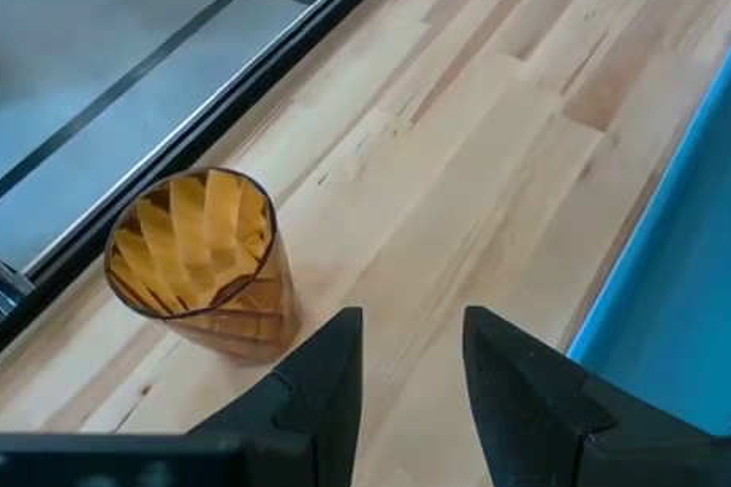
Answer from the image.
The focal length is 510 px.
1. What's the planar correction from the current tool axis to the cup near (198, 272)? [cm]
12.5 centimeters left, 7.7 centimeters down
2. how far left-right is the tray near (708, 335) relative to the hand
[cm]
19.8 centimeters right
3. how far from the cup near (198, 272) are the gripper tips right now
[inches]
10.2 inches
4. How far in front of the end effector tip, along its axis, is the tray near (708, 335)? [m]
0.182 meters
